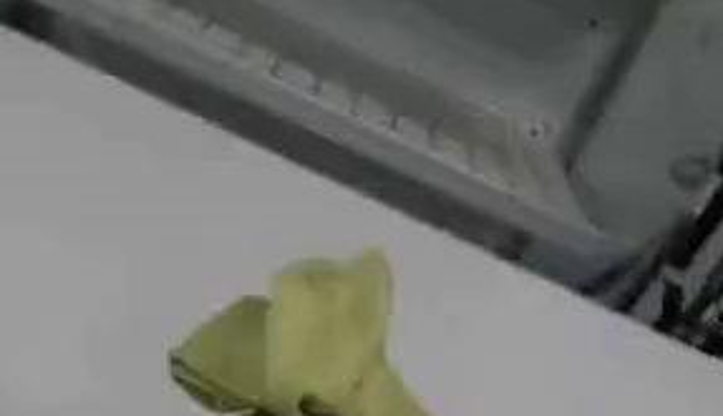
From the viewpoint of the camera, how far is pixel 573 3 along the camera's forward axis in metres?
1.410

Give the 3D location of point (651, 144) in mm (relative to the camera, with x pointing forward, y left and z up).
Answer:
(1148, -371, 81)

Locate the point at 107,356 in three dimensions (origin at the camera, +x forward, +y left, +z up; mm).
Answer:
(344, 109, -64)

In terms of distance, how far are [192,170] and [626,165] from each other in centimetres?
77.6

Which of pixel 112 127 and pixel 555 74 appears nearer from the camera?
pixel 112 127

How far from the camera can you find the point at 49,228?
1.348ft

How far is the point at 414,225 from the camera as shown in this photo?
66.7 cm

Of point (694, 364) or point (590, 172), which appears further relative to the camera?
point (590, 172)

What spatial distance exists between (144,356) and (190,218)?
0.152 metres

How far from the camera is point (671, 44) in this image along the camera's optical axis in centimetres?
123.7

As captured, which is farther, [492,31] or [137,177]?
[492,31]

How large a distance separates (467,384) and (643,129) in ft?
2.632

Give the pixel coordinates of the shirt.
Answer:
(306, 349)

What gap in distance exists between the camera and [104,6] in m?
1.029

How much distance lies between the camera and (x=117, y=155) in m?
0.526

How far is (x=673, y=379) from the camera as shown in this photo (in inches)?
25.11

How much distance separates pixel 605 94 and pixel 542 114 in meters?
0.121

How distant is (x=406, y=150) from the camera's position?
42.39 inches
